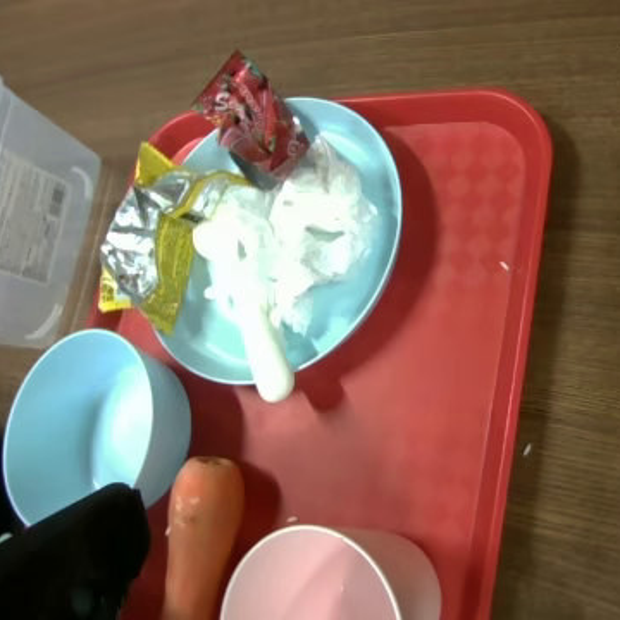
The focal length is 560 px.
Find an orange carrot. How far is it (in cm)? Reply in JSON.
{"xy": [207, 493], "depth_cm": 28.8}
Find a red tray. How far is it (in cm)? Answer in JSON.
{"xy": [379, 453], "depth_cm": 29.6}
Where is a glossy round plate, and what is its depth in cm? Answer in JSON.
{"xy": [202, 343], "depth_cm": 35.4}
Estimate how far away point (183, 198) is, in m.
0.343
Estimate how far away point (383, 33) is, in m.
0.376
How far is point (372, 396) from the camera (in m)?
0.306
